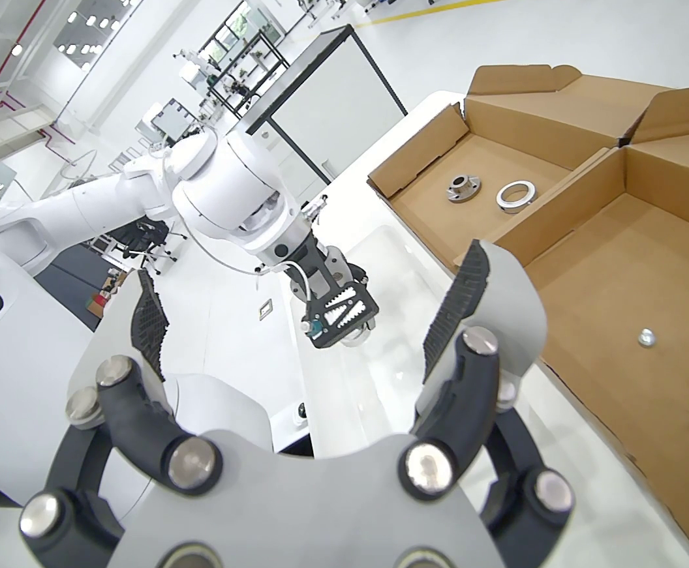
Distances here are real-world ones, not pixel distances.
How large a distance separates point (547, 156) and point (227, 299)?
8.090ft

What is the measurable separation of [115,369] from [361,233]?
59.1 cm

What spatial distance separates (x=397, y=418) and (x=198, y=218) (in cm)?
32.3

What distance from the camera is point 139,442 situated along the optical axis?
61mm

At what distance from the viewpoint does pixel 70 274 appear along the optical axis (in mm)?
3358

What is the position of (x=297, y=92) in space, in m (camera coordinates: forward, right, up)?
(0.914, -0.155, 0.593)

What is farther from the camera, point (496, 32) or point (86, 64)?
point (86, 64)

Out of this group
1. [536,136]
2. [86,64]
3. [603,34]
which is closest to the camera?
[536,136]

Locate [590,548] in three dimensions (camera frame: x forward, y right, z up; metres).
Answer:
(0.249, 0.186, -0.200)

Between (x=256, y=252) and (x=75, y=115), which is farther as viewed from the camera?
(x=75, y=115)

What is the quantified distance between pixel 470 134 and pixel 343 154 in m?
0.57

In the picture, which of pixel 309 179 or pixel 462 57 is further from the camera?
pixel 462 57

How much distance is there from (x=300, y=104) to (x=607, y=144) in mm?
841

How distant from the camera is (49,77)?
418.4 cm

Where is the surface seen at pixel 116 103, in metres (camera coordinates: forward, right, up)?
(4.605, -3.868, 3.025)

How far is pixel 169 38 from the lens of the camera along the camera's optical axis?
14.200ft

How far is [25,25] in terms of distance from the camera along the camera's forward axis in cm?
349.7

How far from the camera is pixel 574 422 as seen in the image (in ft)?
0.97

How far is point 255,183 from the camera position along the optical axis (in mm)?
290

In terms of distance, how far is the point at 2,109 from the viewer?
4065mm

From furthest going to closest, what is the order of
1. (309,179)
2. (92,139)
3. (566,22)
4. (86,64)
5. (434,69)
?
1. (92,139)
2. (86,64)
3. (434,69)
4. (566,22)
5. (309,179)

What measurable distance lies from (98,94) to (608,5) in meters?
6.49

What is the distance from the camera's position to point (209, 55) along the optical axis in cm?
448.1
